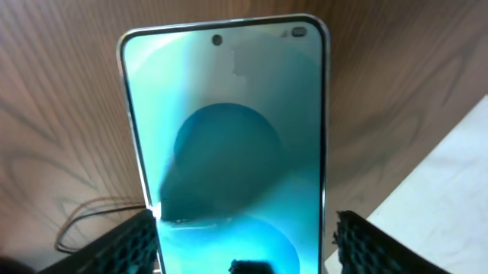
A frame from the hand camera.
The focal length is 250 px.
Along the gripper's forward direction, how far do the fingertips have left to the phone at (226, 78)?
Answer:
About 0.8 cm, forward only.
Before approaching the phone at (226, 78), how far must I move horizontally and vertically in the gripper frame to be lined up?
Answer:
Go 0.5 cm to the left and 5.4 cm up.
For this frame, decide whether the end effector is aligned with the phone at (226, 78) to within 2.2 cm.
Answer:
No
